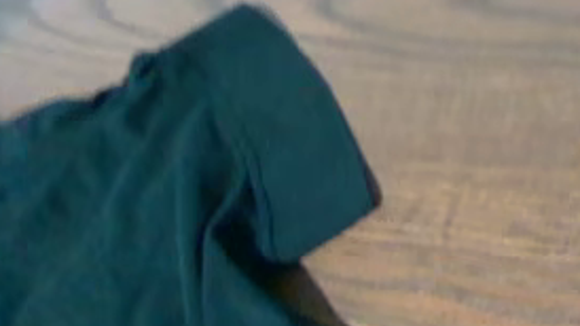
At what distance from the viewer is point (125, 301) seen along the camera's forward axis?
0.432 m

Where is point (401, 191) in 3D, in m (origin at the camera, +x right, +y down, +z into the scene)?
(0.063, 0.016, 0.385)

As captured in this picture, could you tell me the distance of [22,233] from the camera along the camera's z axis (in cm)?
49.9

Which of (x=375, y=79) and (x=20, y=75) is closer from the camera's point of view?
(x=375, y=79)

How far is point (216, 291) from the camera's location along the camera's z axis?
398mm

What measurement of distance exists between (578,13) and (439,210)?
147mm

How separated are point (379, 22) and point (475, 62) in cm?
7.7

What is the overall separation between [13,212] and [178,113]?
135mm

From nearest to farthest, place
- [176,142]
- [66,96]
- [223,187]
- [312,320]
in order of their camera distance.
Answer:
[312,320] < [223,187] < [176,142] < [66,96]

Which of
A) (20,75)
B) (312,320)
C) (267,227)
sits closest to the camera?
(312,320)

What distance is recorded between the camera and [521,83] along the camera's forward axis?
38.4 centimetres

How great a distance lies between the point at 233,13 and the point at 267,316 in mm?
237

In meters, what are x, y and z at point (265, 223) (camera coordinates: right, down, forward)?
(-0.012, 0.036, 0.412)

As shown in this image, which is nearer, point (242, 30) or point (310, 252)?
point (310, 252)

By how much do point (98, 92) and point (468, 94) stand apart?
279mm

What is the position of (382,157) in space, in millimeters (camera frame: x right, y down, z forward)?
(55, -3, 402)

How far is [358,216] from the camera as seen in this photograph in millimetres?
388

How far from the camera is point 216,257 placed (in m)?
0.401

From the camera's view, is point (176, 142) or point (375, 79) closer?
point (375, 79)

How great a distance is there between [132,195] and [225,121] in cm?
7.7

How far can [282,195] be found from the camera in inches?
16.50

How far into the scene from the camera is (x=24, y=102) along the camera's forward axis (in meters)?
0.573

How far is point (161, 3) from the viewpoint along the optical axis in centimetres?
56.0
